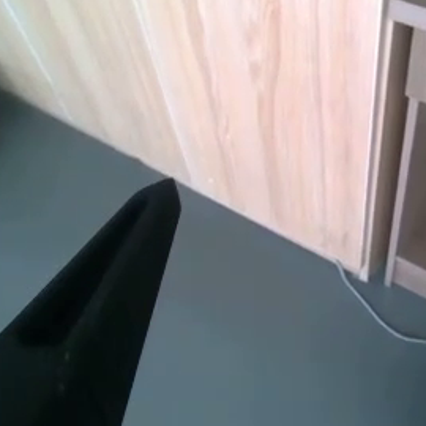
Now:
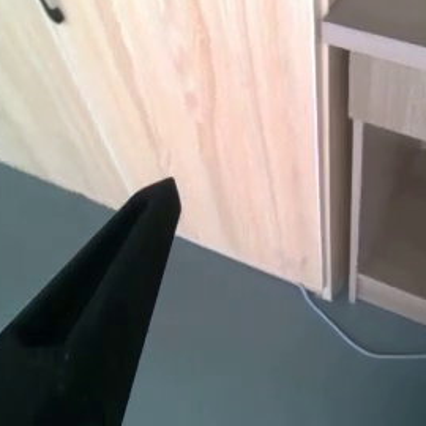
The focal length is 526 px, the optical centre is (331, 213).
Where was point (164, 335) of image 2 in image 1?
[205, 298]
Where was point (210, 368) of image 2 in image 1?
[245, 333]
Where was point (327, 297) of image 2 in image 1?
[363, 278]
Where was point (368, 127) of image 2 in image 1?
[423, 106]
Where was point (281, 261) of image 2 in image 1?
[323, 236]
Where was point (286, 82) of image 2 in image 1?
[349, 57]
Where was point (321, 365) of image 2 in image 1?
[351, 342]
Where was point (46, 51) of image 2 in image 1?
[124, 15]
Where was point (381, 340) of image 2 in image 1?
[412, 324]
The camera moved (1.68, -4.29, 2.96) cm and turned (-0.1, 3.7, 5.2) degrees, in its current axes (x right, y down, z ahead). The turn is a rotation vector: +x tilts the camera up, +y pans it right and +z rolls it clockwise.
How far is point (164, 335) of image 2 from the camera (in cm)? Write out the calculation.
Match in image 1: (205, 298)
Lens distortion: small
With the camera's turn undone = (205, 298) rotated by (0.1, -3.7, -5.2) degrees = (177, 311)
Parallax in y = 311 - 335 = -24 px
Pixels from centre = 311 - 213 = 98 px
Depth = (focal length * move down - pixels from centre * move ahead) / parallax = (526 * (-4.29) - 98 * 2.96) / (-24) = (-2256.54 - 290.08) / (-24) = -2546.62 / (-24) = 106.1 cm
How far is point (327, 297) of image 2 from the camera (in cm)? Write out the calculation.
Match in image 1: (363, 278)
Lens distortion: small
With the camera's turn undone = (363, 278) rotated by (0.1, -3.7, -5.2) degrees = (335, 275)
Parallax in y = 275 - 297 = -22 px
Pixels from centre = 275 - 213 = 62 px
Depth = (focal length * move down - pixels from centre * move ahead) / parallax = (526 * (-4.29) - 62 * 2.96) / (-22) = (-2256.54 - 183.52) / (-22) = -2440.06 / (-22) = 110.9 cm
